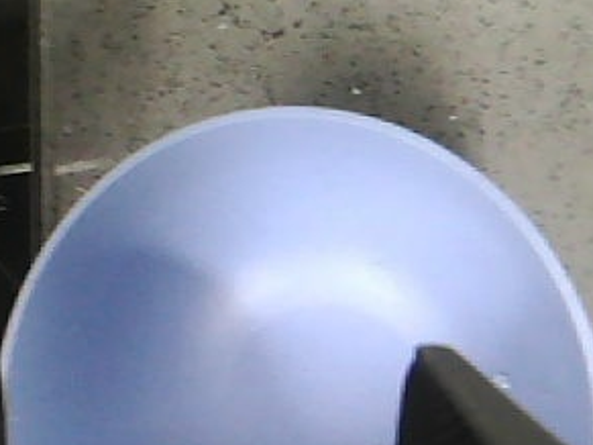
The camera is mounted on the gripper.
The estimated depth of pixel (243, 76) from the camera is 0.34 m.
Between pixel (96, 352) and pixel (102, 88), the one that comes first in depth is pixel (96, 352).
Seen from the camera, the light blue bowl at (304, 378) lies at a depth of 0.31 m.
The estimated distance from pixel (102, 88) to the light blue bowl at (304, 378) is 0.13 m.
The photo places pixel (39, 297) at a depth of 0.26 m.
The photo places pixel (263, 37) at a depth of 0.34 m.
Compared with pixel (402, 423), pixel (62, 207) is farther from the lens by 0.23 m.
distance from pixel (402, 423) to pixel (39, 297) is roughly 0.17 m
